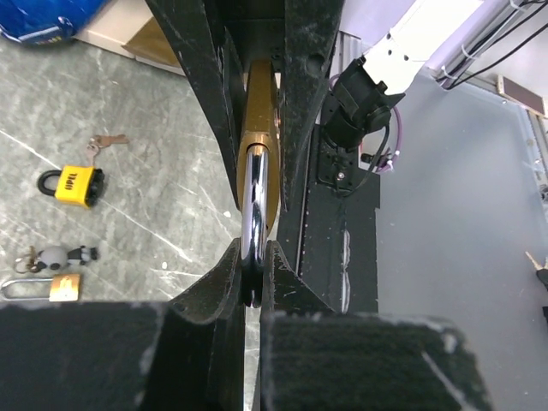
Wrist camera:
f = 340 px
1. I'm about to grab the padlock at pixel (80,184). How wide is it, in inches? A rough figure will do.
2 in
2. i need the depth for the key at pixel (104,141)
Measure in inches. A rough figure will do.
18 in
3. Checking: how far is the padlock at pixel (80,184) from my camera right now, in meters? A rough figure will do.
0.39 m
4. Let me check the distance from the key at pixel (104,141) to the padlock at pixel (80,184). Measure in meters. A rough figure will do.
0.09 m
